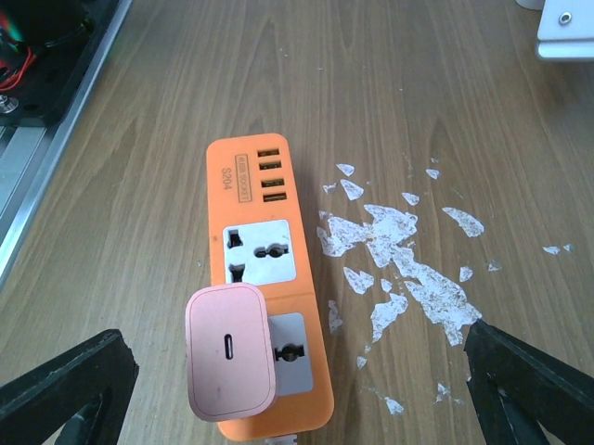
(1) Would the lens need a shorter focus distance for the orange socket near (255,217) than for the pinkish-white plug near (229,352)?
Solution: no
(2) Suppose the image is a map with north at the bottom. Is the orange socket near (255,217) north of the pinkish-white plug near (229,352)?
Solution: no
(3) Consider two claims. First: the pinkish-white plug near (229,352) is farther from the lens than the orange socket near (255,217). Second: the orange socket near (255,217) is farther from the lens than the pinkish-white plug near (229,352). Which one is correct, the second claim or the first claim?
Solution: the second claim
